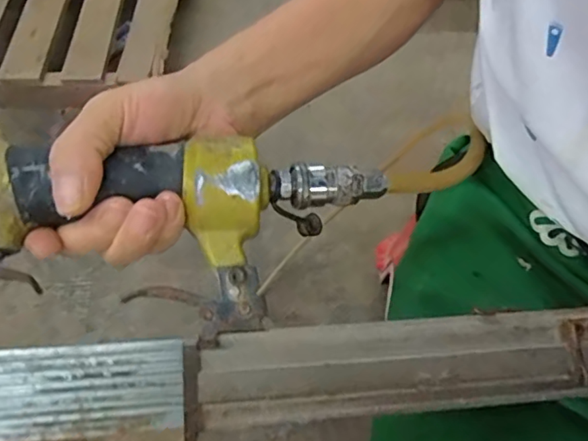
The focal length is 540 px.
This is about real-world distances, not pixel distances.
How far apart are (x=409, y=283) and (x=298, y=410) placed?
16.1 centimetres

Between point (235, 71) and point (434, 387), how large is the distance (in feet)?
0.619

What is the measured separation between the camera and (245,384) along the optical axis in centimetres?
23.9

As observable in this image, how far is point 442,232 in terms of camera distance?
0.378 metres

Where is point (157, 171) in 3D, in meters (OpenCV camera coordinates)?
(-0.064, -0.023, 0.247)

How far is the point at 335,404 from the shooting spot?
247 mm

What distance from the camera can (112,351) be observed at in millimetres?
243

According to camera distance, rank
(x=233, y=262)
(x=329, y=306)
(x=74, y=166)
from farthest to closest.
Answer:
(x=329, y=306) → (x=233, y=262) → (x=74, y=166)

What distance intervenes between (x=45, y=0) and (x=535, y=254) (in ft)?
4.338

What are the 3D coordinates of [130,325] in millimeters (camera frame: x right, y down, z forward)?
(-169, 106, 550)

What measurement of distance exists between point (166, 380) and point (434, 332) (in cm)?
12.6

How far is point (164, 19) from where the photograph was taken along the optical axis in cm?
119.8

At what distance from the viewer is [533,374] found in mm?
266

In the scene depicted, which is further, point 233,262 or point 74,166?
point 233,262

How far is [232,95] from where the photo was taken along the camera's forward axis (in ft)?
0.942

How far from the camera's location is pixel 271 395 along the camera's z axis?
0.790 ft

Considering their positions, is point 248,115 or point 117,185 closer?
point 117,185

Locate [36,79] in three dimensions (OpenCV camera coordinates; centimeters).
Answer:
(-58.6, -31.9, 115.6)

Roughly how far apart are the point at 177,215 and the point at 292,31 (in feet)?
0.466

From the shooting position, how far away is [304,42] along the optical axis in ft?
1.041

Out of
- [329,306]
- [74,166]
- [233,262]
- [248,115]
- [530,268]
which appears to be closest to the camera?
[74,166]

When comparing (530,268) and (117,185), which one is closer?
(117,185)

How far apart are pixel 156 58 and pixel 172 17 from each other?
141 millimetres
